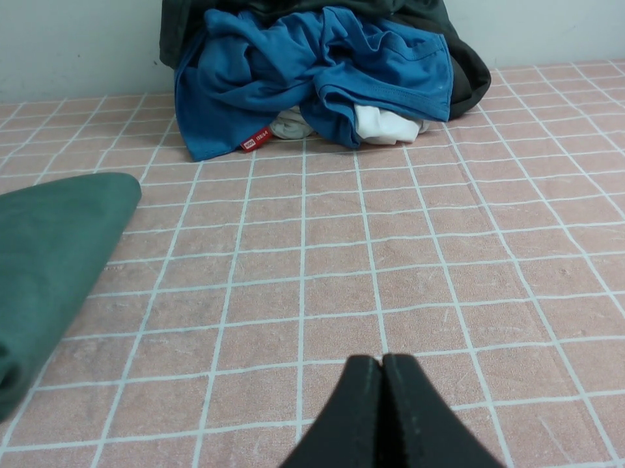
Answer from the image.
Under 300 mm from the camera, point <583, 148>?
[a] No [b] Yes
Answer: a
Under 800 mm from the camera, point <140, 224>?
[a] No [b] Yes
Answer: b
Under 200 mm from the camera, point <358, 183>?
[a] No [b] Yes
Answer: a
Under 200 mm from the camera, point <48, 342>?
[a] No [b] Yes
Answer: a
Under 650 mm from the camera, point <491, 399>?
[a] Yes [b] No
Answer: a
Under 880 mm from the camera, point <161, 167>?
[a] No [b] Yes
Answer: b
